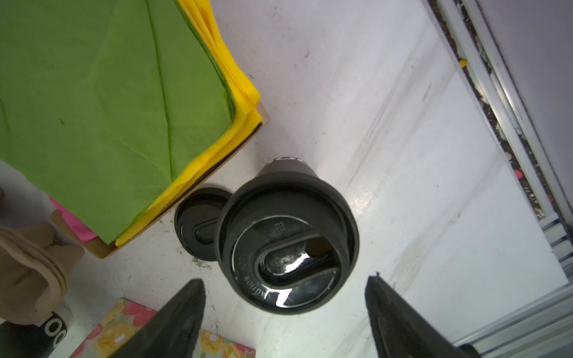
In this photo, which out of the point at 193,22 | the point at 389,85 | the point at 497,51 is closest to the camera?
the point at 193,22

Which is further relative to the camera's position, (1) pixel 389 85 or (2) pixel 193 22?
(1) pixel 389 85

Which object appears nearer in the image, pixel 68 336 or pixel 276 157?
pixel 276 157

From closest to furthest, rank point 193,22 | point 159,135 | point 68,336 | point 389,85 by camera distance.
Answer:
point 193,22 → point 159,135 → point 389,85 → point 68,336

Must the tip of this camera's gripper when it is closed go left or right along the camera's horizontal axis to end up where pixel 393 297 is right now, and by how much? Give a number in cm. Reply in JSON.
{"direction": "right", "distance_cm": 4.3}

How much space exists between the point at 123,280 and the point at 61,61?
0.256m

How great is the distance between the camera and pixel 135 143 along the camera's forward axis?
0.173m

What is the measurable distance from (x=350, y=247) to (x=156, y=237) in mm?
246

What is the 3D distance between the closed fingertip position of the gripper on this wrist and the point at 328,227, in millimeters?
35

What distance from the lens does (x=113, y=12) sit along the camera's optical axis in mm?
142

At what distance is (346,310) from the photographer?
0.917 ft

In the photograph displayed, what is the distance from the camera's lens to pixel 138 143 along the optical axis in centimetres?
17.3

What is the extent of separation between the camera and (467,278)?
0.259 meters

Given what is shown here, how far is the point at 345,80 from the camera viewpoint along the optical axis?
19.7 centimetres

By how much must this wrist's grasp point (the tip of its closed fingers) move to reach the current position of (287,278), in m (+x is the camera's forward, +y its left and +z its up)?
(0.022, -0.004, -0.006)

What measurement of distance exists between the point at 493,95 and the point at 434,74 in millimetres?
79

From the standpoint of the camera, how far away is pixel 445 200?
23.0cm

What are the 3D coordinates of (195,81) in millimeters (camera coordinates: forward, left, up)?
(153, 67, 65)

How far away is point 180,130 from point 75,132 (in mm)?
90

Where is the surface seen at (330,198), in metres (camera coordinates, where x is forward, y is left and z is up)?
(0.109, -0.026, -0.013)

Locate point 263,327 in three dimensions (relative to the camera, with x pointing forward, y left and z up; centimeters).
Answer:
(29.4, 2.9, -21.1)

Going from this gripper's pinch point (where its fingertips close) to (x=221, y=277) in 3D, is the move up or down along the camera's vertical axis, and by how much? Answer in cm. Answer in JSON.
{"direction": "down", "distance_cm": 8.0}

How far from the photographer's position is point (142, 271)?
27.2cm

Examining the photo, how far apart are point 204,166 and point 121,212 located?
0.305ft

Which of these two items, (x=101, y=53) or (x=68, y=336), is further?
(x=68, y=336)

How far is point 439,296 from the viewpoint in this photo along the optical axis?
10.55 inches

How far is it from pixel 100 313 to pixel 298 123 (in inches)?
15.08
